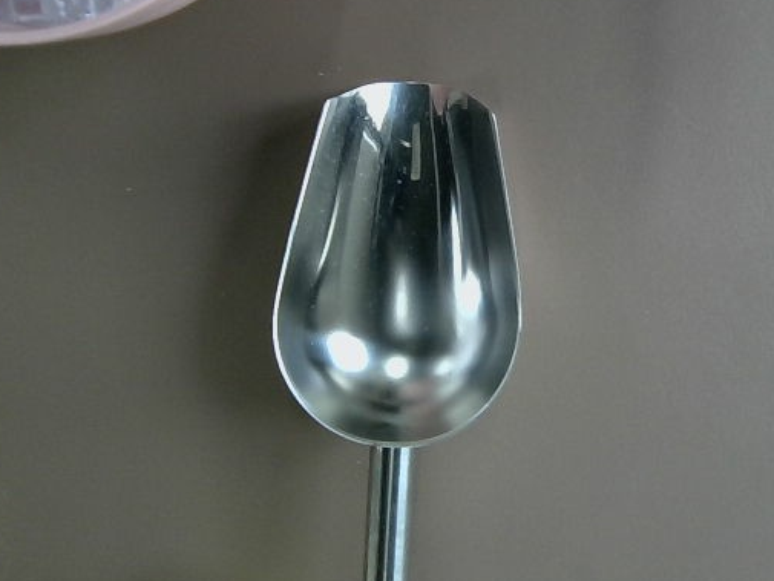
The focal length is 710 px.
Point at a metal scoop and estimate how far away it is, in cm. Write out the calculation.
Location: (397, 319)
Edge pixels: (273, 322), (506, 371)
Size in pixels = √((506 - 273)² + (371 - 322)²) = 238 px
Physical size ≈ 9.4 cm
Depth = focal length × physical size / size in pixels = 710 × 9.4 / 238 = 28.0 cm
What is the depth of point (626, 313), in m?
0.318
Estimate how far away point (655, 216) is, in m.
0.312
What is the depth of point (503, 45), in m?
0.304
